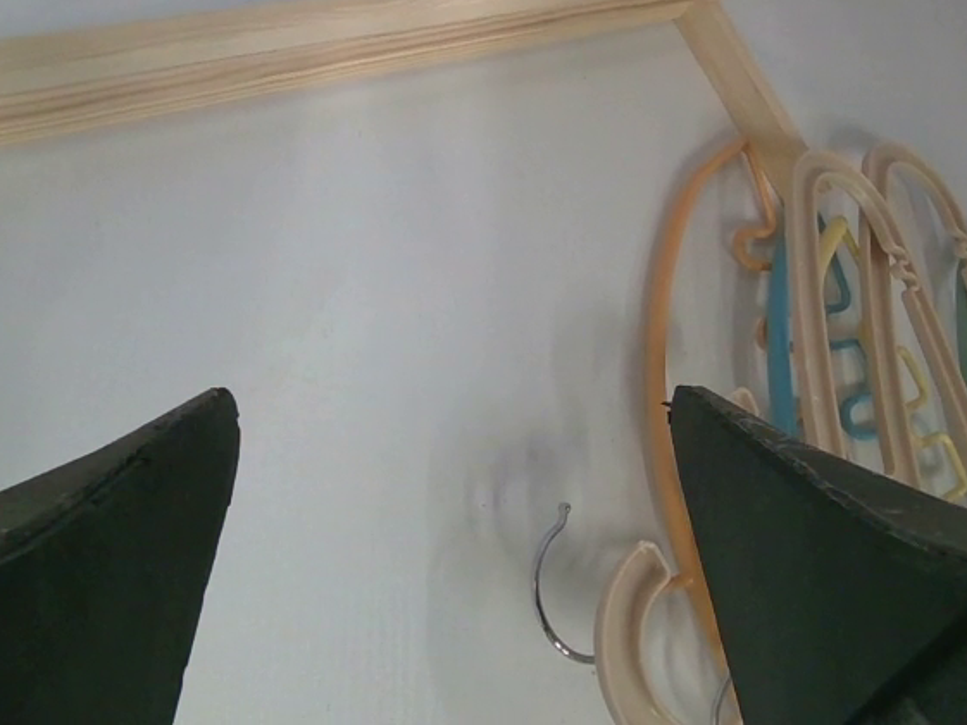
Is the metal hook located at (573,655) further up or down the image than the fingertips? down
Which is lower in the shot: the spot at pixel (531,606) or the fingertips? the spot at pixel (531,606)
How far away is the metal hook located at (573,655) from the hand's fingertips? 17.8cm
